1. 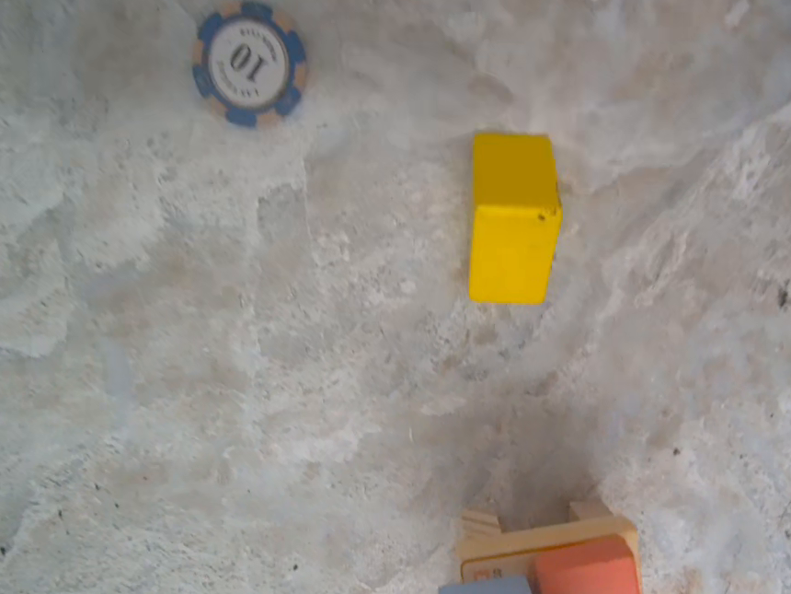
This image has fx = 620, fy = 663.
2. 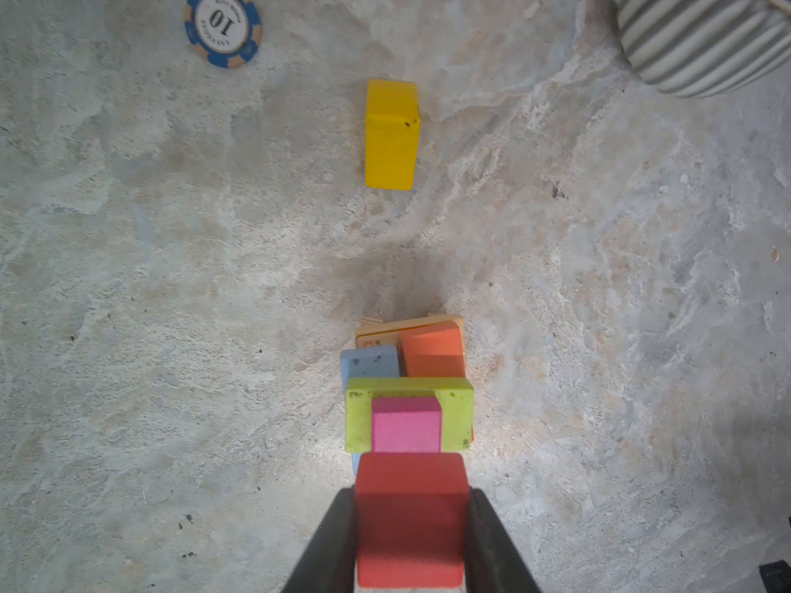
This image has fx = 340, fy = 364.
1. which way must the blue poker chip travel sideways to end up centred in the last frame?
Right.
